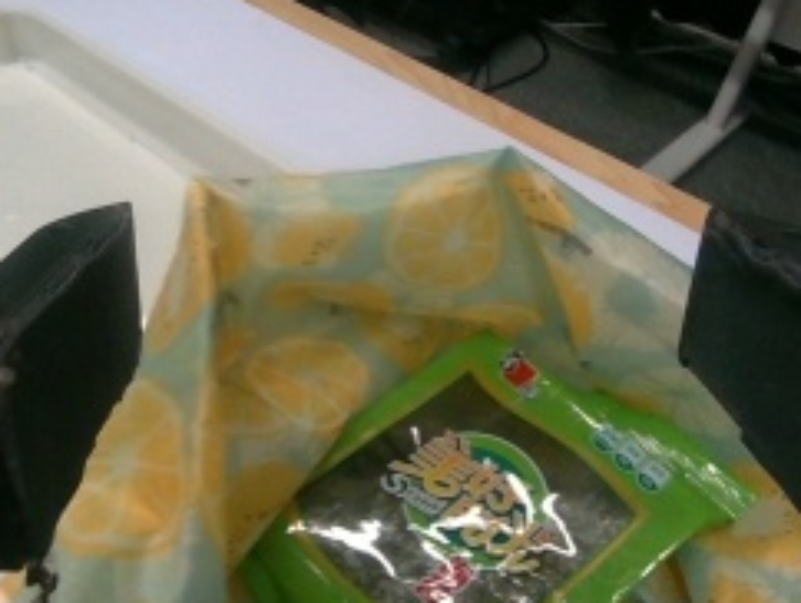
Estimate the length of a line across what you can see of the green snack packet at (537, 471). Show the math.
Real span ≈ 14.4 cm
Edges: (311, 475), (718, 469)
Span in pixels = √((718 - 311)² + (475 - 469)²) = 407 px
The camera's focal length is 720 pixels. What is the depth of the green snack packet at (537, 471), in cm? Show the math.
Depth = focal length × real span / span in pixels = 720 × 14.4 / 407 = 25.5 cm
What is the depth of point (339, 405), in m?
0.260
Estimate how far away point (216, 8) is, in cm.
58.3
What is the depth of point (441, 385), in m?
0.282
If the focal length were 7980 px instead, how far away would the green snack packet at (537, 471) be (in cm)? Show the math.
Depth = focal length × real span / span in pixels = 7980 × 14.4 / 407 = 282.3 cm
